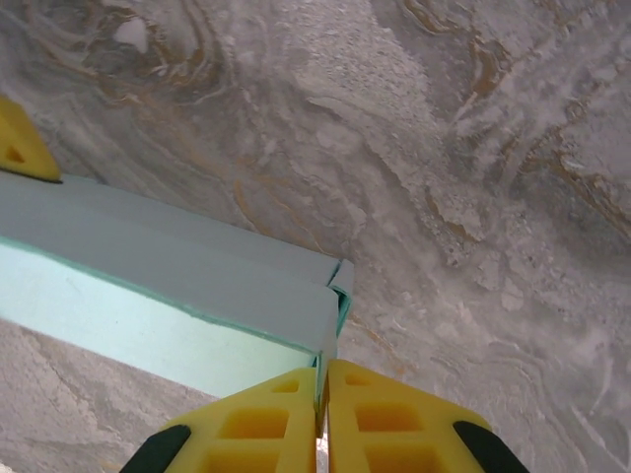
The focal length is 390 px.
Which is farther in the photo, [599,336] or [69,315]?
[599,336]

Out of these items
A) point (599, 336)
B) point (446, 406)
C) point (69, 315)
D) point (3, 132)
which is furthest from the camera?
point (599, 336)

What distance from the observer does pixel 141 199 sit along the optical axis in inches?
8.28

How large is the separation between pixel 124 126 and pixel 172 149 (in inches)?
1.25

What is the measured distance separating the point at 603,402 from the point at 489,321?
0.070 metres

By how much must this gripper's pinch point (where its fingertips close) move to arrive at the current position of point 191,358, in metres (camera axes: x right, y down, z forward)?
(-0.036, -0.001, 0.015)

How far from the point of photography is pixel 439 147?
0.205 m

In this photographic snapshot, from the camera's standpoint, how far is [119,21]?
0.221 metres

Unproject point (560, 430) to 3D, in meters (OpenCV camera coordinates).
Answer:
(0.126, 0.100, 0.198)

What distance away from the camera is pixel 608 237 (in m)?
0.198

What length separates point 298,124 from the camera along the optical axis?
0.212 metres

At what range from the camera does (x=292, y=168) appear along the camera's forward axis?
0.694 ft

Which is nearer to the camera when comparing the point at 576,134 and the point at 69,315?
the point at 69,315

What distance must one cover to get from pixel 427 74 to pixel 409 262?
102 mm

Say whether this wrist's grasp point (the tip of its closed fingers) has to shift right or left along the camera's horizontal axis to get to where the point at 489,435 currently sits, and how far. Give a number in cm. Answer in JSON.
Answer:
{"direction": "right", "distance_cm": 2.6}

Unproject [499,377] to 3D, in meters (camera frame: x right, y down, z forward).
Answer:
(0.096, 0.074, 0.201)

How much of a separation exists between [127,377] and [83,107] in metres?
0.158

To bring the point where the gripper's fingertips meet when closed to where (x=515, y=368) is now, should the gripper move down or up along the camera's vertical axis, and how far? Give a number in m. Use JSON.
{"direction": "down", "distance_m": 0.033}

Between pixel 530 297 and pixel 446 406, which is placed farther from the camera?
pixel 530 297

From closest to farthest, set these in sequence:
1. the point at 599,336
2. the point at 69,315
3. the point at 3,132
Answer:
1. the point at 69,315
2. the point at 3,132
3. the point at 599,336

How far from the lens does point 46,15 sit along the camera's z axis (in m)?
0.225

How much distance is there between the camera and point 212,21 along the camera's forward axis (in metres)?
0.217

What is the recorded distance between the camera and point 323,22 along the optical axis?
8.34 inches

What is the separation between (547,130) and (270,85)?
0.151 metres

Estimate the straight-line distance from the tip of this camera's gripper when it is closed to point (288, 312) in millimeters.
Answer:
24

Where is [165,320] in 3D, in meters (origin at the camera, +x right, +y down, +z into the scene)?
(-0.042, 0.023, 0.105)

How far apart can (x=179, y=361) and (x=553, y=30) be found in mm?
238
